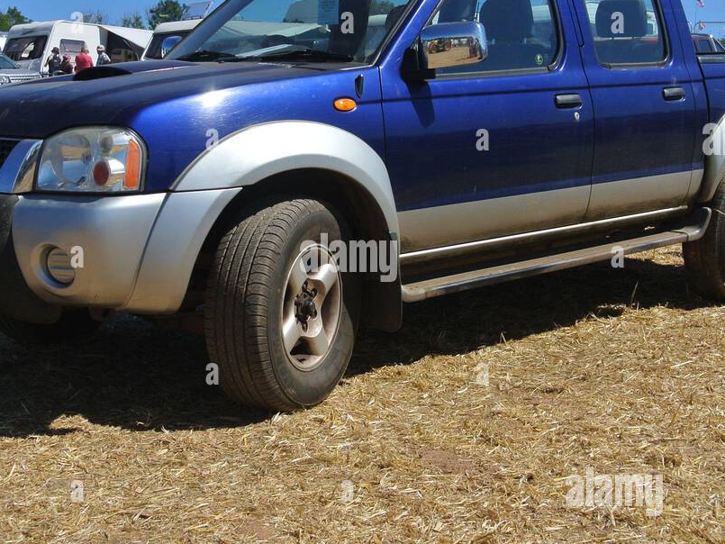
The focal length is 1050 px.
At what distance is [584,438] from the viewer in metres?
4.00

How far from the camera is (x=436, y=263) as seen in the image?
479cm

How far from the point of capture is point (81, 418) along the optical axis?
4.19 meters

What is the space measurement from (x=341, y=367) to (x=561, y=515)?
1322 millimetres

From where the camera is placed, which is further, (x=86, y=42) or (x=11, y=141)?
(x=86, y=42)

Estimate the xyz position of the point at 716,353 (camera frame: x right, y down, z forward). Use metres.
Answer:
(1.72, 0.40, 5.11)

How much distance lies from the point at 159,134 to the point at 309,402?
1220 millimetres

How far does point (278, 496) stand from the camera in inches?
136

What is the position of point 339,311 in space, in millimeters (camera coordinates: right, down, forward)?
(-98, 163, 4360)

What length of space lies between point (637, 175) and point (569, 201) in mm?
521

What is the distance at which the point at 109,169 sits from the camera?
374 centimetres

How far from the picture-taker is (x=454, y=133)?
4.58 m

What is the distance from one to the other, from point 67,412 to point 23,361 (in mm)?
830

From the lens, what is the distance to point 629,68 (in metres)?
5.44

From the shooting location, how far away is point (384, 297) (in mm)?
4461

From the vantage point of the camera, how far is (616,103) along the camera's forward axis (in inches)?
208

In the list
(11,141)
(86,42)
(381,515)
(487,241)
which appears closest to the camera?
(381,515)

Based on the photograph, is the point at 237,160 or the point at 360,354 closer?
the point at 237,160

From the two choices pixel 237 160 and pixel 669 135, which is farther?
pixel 669 135

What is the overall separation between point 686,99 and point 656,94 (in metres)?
0.27

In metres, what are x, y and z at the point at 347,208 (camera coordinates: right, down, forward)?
(-0.06, -0.27, 4.43)

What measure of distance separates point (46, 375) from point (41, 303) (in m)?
1.00

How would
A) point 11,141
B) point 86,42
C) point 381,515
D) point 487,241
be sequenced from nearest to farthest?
point 381,515 → point 11,141 → point 487,241 → point 86,42
